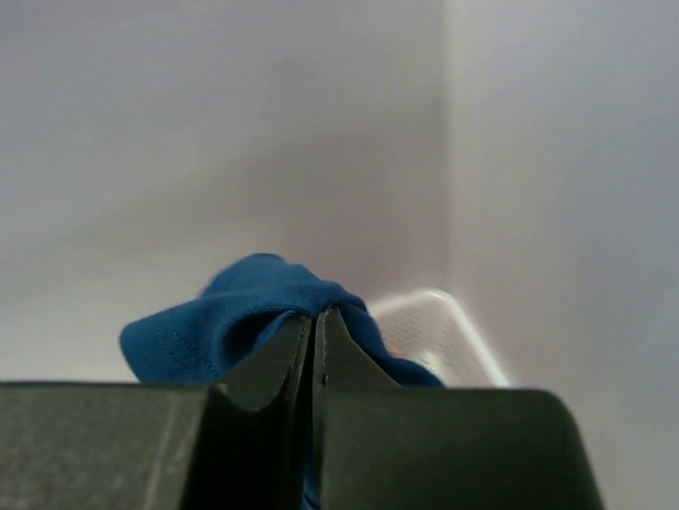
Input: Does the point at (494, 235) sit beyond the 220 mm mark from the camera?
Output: yes
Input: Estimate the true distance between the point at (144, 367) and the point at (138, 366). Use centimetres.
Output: about 0.2 cm
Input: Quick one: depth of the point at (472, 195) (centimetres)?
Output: about 40.3 cm
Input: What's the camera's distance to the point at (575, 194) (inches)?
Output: about 10.1 in
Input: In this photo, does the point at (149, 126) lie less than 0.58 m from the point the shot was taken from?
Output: yes
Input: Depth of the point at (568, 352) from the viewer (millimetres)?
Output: about 329 mm
